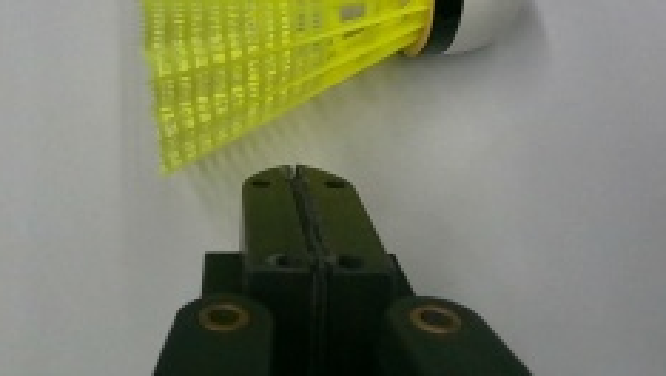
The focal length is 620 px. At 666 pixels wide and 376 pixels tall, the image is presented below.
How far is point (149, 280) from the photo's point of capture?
139mm

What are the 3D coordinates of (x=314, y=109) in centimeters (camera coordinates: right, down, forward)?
(-0.5, -1.8, 14.6)

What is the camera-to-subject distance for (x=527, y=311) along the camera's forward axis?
129 mm

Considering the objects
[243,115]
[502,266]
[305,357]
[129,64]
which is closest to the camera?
[305,357]

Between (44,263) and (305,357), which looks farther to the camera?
(44,263)

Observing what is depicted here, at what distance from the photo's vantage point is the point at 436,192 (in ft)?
0.452

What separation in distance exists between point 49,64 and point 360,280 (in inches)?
4.81

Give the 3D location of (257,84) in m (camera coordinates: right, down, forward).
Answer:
(-0.014, -0.019, 0.114)

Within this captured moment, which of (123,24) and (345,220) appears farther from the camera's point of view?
(123,24)

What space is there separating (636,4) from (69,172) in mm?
136

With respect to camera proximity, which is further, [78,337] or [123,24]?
[123,24]

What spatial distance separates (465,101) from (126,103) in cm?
8.2

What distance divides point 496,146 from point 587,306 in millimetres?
36

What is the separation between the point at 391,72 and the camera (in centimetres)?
14.7

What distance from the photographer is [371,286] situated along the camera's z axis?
2.97 inches

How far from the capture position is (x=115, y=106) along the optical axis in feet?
0.498

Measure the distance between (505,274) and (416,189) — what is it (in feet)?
0.080

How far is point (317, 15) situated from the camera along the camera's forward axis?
11.4cm

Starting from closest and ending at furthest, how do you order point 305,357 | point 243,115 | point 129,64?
point 305,357 < point 243,115 < point 129,64

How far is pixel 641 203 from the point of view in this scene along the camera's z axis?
132 mm

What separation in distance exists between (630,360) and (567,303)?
1.4 centimetres

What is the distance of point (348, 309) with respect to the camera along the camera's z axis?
0.076 m

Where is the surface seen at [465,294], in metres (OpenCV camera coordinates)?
(0.026, 0.021, 0.131)
